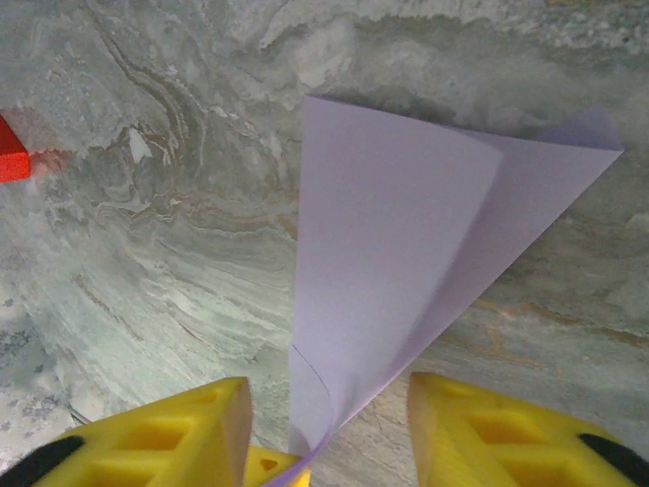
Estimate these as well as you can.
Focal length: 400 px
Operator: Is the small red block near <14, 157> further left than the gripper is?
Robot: Yes.
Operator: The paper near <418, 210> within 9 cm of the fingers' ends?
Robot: Yes.
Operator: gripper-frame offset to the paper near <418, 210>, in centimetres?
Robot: right 2.5; up 3.2; forward 3.6
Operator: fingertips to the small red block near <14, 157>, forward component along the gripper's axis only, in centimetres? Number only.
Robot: 26.0
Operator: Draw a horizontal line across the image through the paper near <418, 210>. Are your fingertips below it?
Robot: Yes.
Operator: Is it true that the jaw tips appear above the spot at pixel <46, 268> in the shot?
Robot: No.
